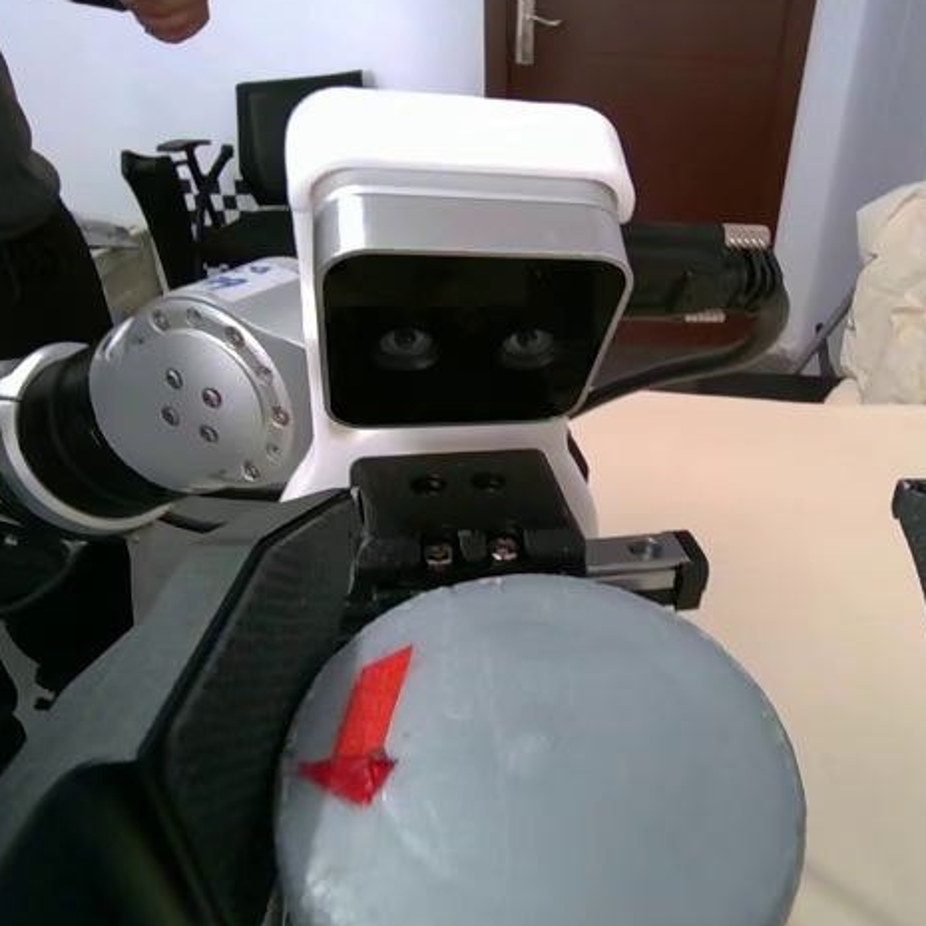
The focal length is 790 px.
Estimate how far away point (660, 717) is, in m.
0.078
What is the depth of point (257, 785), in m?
0.066
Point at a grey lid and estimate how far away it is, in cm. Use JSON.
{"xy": [592, 785], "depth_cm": 7.2}
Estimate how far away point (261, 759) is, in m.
0.066
